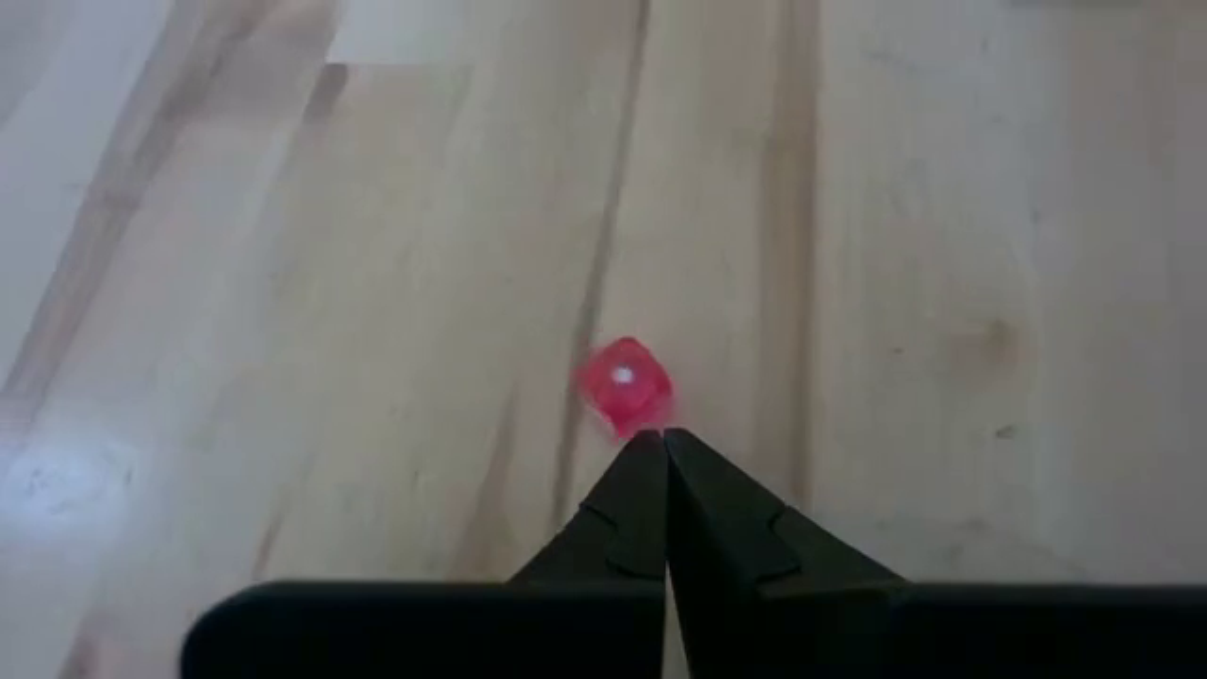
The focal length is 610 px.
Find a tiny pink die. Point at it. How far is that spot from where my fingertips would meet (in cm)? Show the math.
Where the fingertips would meet: at (665, 452), depth: about 11.0 cm
Tiny pink die: at (628, 383), depth: about 11.6 cm
Ahead = object depth - fingertip depth = 11.6 - 11.0 = 0.6 cm
Right of the fingertips: about -0.6 cm
Down from the fingertips: about -1.2 cm
Distance = sqrt(ahead^2 + right^2 + down^2) = sqrt(0.6^2 + (-0.6)^2 + (-1.2)^2) = 1.5 cm
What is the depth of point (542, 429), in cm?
12.0
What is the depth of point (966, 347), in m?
0.117
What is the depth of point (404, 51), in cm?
16.5
